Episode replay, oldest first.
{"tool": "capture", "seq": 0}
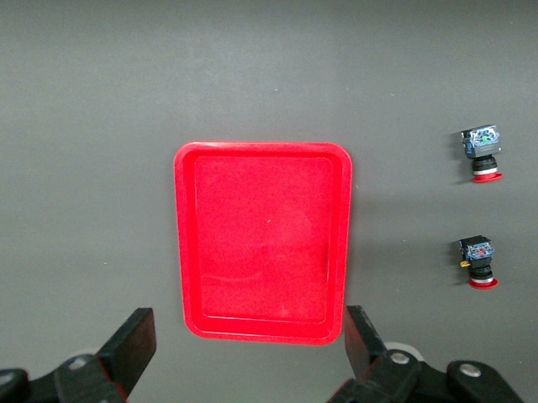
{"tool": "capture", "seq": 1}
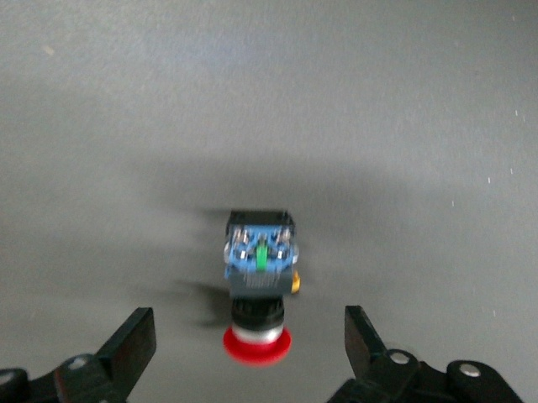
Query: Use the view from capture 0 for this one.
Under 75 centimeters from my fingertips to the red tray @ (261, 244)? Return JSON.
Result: {"value": true}
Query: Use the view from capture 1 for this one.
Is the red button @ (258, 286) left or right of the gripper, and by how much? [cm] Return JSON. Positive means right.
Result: {"right_cm": 0.4}
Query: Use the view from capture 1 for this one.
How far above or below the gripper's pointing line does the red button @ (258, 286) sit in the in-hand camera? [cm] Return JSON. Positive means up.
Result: {"up_cm": 2.3}
